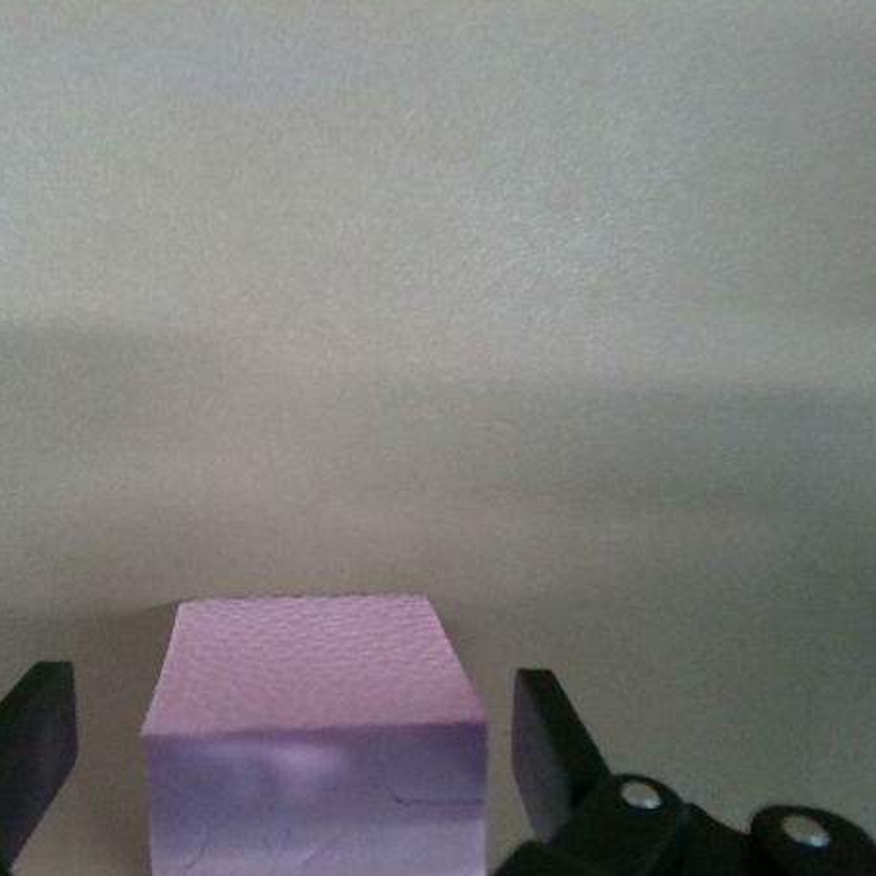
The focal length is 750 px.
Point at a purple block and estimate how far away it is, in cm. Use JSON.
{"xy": [312, 734], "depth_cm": 11.7}
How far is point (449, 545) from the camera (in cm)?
18.0
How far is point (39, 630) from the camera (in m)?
0.174
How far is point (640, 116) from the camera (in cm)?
16.7
